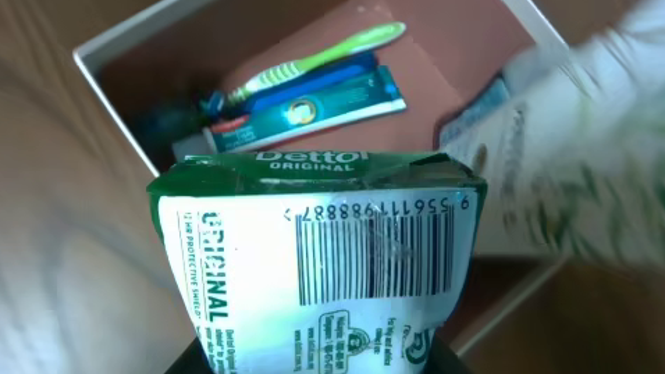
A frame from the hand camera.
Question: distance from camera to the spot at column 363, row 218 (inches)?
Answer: 2.7in

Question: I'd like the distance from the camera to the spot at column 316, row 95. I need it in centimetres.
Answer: 26.9cm

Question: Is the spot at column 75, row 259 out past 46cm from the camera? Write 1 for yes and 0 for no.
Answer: 0

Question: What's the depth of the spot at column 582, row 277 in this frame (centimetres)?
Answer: 30.2cm

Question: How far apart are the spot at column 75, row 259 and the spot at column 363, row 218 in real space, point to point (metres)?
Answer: 0.234m

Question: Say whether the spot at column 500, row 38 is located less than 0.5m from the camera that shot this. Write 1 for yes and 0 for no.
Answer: 1

